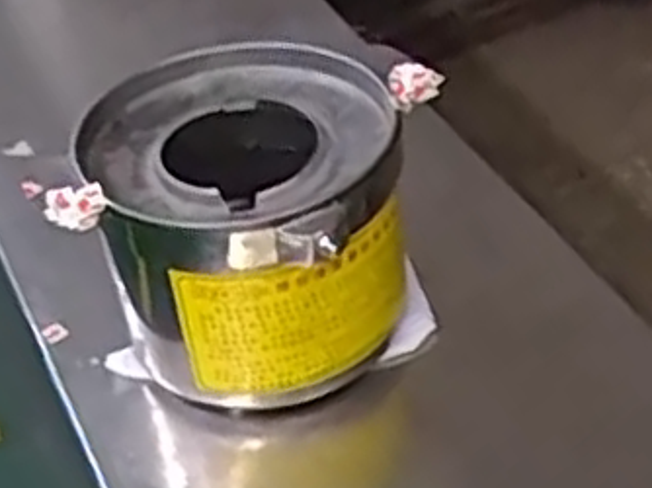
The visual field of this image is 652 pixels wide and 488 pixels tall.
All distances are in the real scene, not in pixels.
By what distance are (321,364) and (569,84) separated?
58.57 inches

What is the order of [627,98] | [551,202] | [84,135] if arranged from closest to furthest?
1. [84,135]
2. [551,202]
3. [627,98]

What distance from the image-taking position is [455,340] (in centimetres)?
59.1

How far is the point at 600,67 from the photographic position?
198.8 cm

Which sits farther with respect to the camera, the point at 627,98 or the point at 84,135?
the point at 627,98

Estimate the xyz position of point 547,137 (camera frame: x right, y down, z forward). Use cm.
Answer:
(33.4, -16.0, 183.2)

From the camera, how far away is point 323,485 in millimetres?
545

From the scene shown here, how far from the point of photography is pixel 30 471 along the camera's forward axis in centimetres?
58.2

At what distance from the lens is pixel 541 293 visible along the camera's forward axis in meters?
0.60

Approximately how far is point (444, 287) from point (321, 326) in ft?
0.36

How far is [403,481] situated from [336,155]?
148 millimetres

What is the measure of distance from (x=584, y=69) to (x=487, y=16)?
0.596ft

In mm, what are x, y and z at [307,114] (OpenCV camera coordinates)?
(-8, -59, 565)

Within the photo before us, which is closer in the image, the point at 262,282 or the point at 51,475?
the point at 262,282

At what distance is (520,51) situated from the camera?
76.97 inches

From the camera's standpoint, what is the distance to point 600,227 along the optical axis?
5.610 ft

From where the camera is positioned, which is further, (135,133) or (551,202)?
(551,202)

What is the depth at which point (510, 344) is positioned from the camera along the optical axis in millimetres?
586

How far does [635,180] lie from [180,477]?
1.45 meters

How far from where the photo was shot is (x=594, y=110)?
6.326ft

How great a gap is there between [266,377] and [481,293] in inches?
5.17

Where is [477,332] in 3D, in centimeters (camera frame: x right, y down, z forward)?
(7.4, 4.4, 59.5)

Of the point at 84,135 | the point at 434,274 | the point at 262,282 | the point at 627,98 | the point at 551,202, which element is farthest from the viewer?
the point at 627,98
